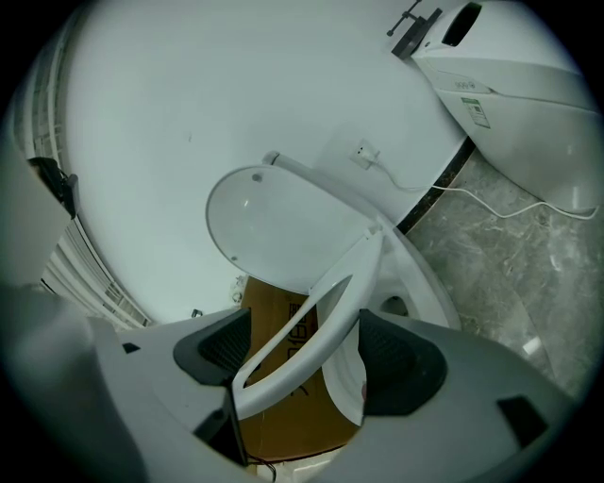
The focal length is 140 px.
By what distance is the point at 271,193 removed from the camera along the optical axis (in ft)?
0.945

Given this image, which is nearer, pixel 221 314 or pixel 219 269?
pixel 221 314

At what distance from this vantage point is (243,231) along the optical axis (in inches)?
14.05

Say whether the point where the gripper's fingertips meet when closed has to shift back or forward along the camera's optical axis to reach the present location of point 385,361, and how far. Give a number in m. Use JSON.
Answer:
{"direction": "back", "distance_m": 0.053}

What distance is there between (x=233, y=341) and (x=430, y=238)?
0.739m

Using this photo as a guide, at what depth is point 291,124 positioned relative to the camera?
1.225ft

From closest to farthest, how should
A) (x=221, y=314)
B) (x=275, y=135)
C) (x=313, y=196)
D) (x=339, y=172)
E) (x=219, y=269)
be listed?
(x=221, y=314)
(x=313, y=196)
(x=275, y=135)
(x=339, y=172)
(x=219, y=269)

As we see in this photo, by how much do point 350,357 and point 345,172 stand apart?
599mm

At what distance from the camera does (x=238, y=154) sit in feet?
1.386

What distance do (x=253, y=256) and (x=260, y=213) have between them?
147 mm

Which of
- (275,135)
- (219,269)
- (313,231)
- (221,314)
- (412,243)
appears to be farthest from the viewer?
(219,269)

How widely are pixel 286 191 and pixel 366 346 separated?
10.90 inches

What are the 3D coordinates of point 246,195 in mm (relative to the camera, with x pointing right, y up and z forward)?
(-124, 100, 295)

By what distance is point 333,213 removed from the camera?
30.1 centimetres

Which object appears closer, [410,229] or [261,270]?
[261,270]

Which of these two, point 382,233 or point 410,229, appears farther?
point 410,229

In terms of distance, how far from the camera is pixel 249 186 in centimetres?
28.1

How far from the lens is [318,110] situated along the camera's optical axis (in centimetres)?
34.5

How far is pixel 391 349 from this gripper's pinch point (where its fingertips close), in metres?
0.073

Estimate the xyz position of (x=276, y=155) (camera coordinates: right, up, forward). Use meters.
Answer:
(-0.060, 0.200, 0.300)

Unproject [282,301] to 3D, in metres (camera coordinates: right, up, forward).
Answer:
(-0.081, -0.242, 0.543)

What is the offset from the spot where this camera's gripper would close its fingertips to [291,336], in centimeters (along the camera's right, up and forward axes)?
(-3.6, -29.0, 35.2)

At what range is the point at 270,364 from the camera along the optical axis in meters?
0.363

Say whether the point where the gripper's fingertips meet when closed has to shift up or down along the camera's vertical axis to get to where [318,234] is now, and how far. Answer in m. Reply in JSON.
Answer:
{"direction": "up", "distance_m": 0.069}

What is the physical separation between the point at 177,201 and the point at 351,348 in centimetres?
89.0

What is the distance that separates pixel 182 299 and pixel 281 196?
160.3 centimetres

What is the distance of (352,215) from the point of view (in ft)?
0.984
